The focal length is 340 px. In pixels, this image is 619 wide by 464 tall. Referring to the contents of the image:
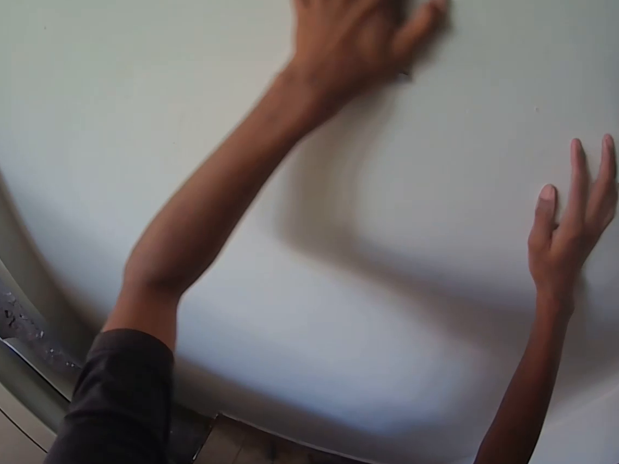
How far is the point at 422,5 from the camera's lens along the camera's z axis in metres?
0.197

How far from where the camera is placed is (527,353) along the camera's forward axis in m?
0.306

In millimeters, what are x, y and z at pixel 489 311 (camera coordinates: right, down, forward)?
(237, 103, 383)

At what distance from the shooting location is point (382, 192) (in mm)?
333

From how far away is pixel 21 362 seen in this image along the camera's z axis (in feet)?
2.549

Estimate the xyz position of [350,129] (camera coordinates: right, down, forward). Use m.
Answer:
(0.039, -0.094, 0.299)

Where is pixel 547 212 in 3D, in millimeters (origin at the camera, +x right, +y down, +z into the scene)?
(235, -16, 266)

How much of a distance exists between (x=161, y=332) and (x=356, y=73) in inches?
10.09

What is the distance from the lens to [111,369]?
20.0 cm

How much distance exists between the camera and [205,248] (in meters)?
0.287

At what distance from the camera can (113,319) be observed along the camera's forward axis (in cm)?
24.6

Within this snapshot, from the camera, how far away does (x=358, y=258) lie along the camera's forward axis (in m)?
0.397

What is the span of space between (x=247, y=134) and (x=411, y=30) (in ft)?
0.500

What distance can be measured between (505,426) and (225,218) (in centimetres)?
39.3

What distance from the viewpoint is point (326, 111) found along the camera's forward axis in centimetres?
24.5
